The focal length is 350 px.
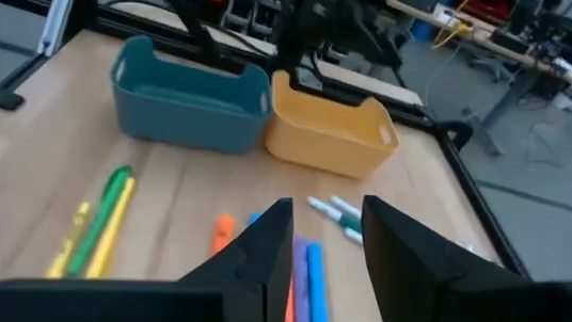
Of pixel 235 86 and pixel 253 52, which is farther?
pixel 253 52

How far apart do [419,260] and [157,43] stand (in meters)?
0.640

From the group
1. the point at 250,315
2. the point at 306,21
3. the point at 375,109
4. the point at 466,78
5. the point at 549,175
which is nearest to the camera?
the point at 250,315

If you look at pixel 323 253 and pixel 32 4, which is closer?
pixel 323 253

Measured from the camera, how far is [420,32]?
376.0cm

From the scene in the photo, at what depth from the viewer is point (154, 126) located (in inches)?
17.15

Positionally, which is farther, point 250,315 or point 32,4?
point 32,4

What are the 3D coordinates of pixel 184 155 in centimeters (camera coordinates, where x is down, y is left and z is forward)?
(-0.8, 13.7, 46.2)

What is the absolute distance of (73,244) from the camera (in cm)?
32.5

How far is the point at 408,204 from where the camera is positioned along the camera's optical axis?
0.554m

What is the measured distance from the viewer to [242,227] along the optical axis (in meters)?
0.412

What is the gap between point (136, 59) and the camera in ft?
1.575

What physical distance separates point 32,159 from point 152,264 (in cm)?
18.6

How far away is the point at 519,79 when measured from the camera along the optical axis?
100.42 inches

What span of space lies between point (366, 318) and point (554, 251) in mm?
2362

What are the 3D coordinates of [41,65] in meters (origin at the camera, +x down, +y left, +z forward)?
(-0.138, 0.354, 0.492)

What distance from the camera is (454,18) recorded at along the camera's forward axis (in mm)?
2179

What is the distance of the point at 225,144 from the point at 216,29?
398 mm

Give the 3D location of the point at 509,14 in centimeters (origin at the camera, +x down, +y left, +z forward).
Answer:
(-174.4, -265.9, 393.5)

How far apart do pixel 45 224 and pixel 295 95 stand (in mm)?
394

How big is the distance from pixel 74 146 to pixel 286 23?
38.0 cm

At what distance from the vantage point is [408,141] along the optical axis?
0.706 m

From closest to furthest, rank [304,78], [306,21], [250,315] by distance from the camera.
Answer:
[250,315]
[306,21]
[304,78]
